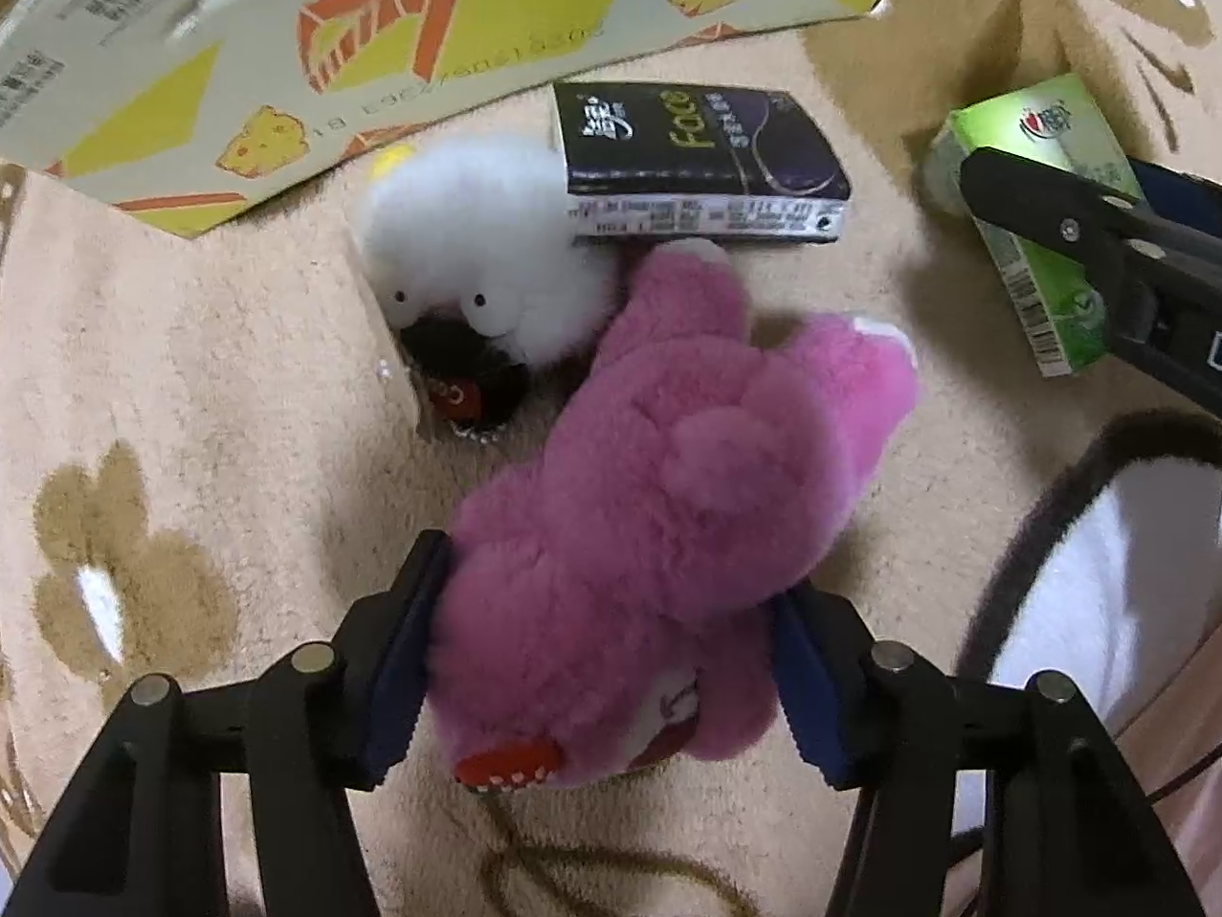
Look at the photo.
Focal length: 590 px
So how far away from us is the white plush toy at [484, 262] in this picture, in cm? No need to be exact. about 11 cm
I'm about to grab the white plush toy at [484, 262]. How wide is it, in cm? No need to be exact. about 4 cm
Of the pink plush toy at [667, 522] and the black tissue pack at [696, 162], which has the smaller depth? the pink plush toy
